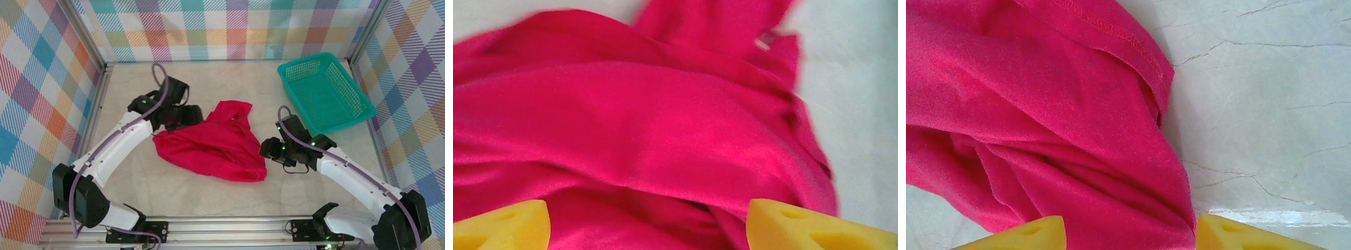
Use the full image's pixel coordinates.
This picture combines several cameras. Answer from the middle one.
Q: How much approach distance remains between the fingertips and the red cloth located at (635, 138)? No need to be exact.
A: 12 centimeters
